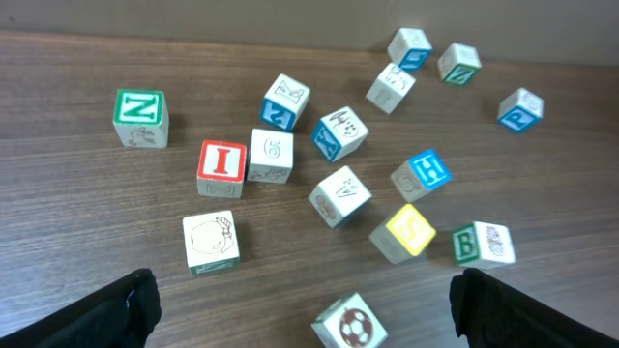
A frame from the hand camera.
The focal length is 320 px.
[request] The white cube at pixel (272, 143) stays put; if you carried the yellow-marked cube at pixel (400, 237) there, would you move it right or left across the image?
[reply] left
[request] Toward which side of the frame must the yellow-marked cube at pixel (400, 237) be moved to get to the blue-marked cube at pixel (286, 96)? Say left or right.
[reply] left
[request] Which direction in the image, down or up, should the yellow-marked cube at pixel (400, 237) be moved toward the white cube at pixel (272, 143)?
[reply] up
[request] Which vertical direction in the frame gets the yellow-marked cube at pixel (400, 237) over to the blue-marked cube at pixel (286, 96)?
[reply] up
